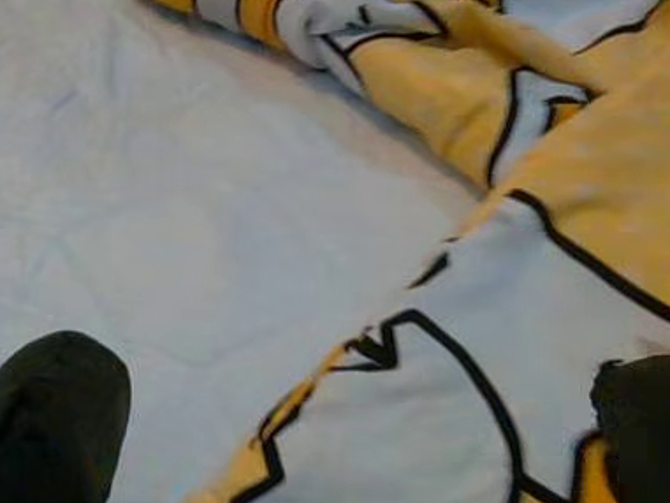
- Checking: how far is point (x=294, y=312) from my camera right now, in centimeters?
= 31.1
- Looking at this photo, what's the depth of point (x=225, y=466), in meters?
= 0.254
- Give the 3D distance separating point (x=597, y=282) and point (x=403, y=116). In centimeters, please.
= 15.1
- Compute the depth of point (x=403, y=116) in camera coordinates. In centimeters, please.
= 39.0
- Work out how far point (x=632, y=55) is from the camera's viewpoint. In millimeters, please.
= 407
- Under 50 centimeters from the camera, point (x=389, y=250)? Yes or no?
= Yes.
